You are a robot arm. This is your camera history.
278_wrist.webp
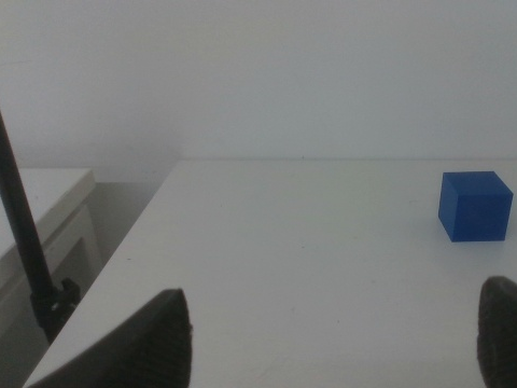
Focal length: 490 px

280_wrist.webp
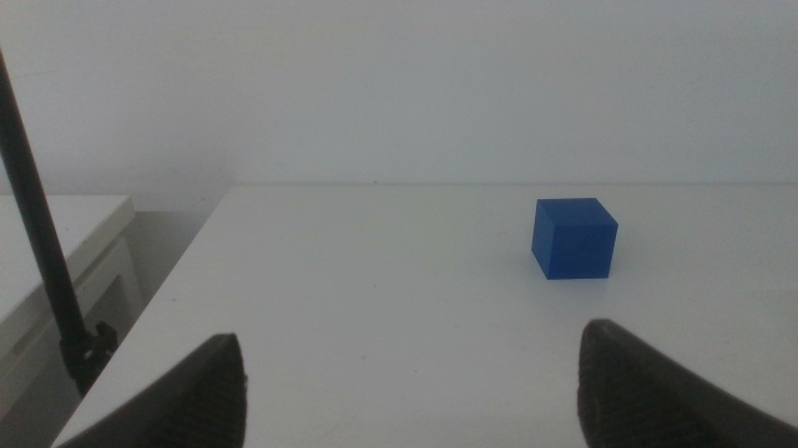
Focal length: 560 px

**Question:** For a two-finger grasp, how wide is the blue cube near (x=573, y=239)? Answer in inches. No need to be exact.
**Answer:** Close to 3 inches.

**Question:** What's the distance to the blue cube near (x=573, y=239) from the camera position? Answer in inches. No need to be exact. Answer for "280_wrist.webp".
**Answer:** It's roughly 18 inches from the lens.

